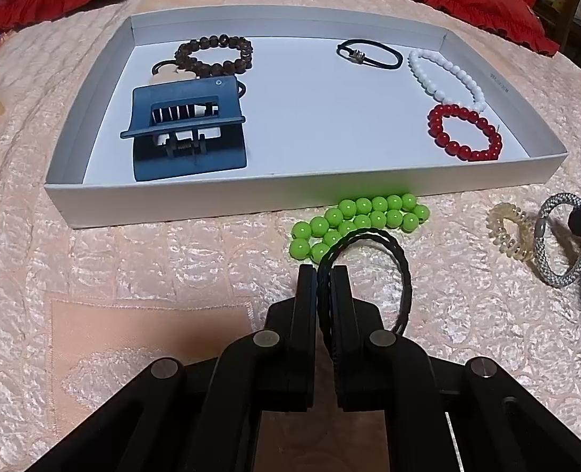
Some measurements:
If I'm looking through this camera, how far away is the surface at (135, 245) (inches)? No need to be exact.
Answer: Around 6 in.
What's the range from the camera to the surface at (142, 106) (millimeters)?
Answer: The surface at (142, 106) sits about 158 mm away.
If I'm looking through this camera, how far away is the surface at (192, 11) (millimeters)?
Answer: Estimated at 232 mm.
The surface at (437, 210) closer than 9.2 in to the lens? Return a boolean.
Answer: True
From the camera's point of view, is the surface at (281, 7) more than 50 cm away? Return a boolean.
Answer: False
